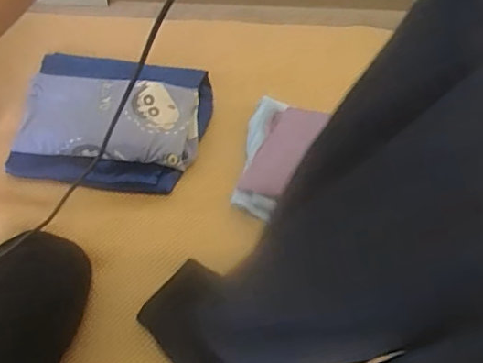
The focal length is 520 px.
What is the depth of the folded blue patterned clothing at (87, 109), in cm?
90.3
